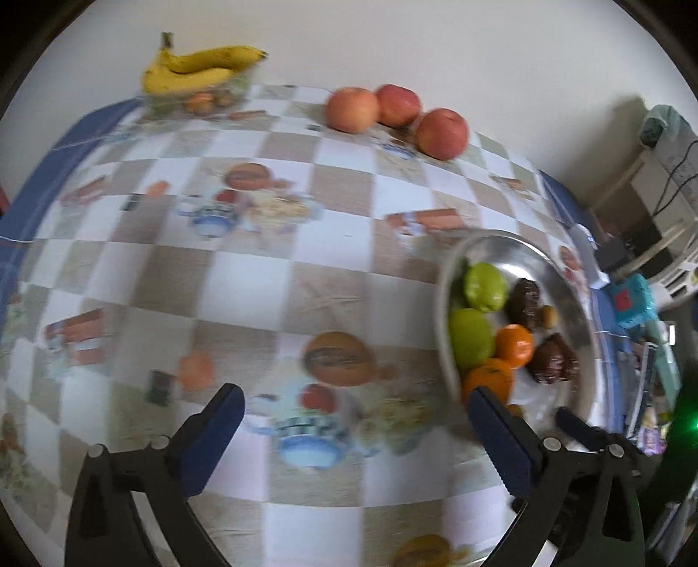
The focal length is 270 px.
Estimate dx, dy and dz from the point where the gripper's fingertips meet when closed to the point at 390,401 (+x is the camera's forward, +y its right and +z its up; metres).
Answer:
(0.054, 0.027, -0.034)

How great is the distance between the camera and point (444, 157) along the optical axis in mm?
312

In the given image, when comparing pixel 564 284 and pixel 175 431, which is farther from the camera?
pixel 564 284

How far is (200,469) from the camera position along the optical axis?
0.065m

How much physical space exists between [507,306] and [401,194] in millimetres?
163

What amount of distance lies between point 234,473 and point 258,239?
18.2 centimetres

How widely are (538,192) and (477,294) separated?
355 millimetres

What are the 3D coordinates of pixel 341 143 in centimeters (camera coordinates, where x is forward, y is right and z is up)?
(28.3, -1.5, 19.8)

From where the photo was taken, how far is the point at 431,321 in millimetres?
219

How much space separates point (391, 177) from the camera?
27.2 cm

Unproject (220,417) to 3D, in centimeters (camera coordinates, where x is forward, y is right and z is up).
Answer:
(8.6, -5.0, -4.2)

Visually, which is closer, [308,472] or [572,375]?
[308,472]

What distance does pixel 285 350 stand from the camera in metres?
0.183

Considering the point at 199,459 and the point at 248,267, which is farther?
the point at 248,267

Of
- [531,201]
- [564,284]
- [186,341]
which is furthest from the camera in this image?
[531,201]

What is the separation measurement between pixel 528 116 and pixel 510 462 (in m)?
0.588

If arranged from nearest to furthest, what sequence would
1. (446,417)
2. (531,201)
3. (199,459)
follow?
(199,459) → (446,417) → (531,201)

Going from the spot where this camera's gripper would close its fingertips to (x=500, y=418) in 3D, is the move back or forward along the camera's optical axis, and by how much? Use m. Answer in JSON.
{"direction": "back", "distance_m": 0.048}

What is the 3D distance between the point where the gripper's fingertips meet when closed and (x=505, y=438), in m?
0.078

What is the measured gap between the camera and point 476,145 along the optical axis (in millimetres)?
376

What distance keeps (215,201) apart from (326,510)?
10.80 inches

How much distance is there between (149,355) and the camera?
0.506 ft

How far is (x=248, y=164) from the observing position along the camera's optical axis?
0.792 ft

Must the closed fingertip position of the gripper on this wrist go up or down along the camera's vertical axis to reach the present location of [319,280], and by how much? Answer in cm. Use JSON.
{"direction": "up", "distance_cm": 5.6}

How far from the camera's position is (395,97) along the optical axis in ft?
0.960

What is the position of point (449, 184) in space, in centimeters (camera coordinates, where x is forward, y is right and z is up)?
(29.5, 12.1, 15.3)

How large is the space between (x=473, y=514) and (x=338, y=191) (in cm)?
32.4
